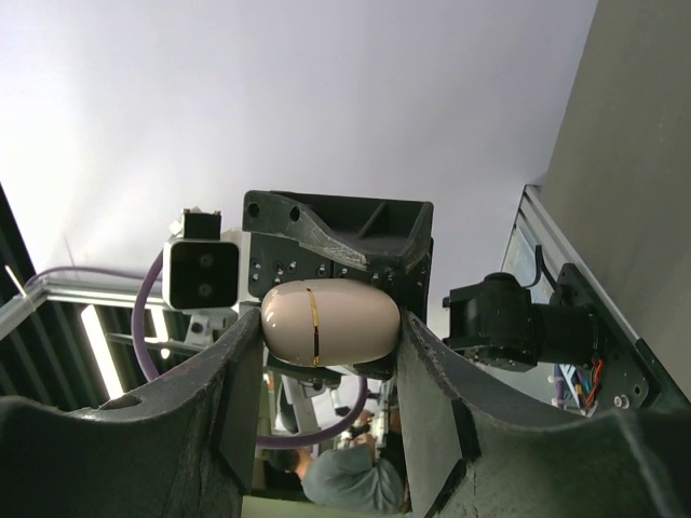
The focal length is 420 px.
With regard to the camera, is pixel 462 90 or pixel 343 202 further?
pixel 462 90

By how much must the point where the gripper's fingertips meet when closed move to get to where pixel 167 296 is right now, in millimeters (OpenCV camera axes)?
(-103, 0, 104)

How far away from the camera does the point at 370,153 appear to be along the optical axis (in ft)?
2.179

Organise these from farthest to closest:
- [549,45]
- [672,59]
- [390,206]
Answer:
[549,45]
[672,59]
[390,206]

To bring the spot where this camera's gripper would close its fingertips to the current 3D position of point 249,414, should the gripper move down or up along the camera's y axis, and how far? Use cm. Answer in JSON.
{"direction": "down", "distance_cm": 1.8}

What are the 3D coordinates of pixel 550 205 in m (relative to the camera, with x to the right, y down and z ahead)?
(0.286, -0.080, 0.588)

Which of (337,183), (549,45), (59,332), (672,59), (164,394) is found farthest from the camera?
(59,332)

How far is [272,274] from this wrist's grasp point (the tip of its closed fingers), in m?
0.099

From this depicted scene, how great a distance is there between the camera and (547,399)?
54.0 centimetres

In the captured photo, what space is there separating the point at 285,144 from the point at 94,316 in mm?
2049

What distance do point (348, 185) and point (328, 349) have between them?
0.587 meters

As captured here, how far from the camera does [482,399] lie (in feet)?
0.245

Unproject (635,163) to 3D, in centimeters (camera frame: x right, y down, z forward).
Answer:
(27.8, -9.5, 40.0)

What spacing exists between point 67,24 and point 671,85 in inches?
29.08

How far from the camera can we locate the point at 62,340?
90.94 inches

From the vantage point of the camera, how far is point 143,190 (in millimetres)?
734

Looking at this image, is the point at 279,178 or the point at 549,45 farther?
the point at 279,178

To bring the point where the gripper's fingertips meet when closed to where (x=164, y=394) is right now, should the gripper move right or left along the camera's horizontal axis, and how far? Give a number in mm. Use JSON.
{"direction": "left", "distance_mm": 29}

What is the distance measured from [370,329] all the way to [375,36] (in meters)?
0.551

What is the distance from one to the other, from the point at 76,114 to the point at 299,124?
36.2 centimetres

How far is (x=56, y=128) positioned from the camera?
685 mm

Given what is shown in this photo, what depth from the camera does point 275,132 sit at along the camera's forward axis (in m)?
0.658

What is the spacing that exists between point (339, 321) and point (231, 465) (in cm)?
5.4

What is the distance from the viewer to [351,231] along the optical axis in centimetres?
20.3

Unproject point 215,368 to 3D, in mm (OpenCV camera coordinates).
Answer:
(-28, 23, 91)

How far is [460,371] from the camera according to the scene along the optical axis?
9.2 centimetres

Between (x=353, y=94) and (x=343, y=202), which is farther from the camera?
(x=353, y=94)
